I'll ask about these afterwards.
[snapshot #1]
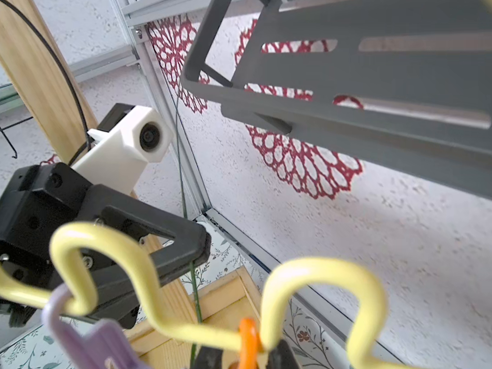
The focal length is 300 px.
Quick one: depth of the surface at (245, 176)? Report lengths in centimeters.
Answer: 53.2 centimeters
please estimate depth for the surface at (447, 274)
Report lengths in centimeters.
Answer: 28.1 centimeters
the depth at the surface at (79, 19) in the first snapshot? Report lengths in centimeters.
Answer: 54.2 centimeters
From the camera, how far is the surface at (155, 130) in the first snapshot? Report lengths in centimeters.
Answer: 22.8 centimeters
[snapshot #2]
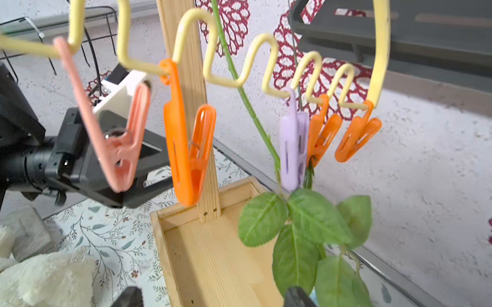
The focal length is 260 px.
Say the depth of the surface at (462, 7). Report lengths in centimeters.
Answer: 26.4 centimeters
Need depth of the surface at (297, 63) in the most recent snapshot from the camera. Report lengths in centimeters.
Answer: 49.1 centimeters
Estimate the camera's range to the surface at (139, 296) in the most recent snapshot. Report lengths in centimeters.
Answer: 8.9 centimeters
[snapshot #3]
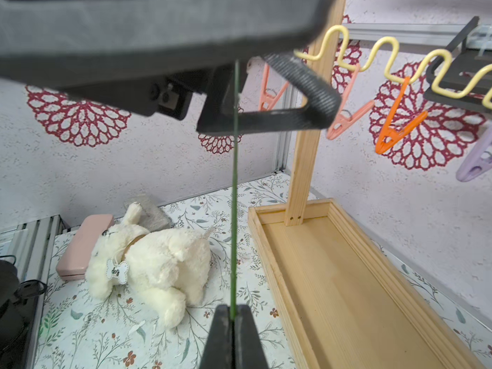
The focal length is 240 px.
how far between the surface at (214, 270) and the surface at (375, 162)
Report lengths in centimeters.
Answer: 46.6 centimeters
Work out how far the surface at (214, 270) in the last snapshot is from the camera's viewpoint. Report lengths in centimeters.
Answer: 50.9 centimeters
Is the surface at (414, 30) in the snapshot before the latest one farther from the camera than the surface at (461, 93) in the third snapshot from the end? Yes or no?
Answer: Yes
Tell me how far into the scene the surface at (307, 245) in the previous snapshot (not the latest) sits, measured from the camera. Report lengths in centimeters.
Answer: 24.6 centimeters
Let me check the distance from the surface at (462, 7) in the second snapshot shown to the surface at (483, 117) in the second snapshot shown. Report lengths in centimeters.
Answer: 13.9 centimeters
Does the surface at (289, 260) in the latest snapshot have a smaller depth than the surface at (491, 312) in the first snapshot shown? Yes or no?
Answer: No
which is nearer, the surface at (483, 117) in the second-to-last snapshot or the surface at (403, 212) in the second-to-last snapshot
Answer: The surface at (483, 117) in the second-to-last snapshot
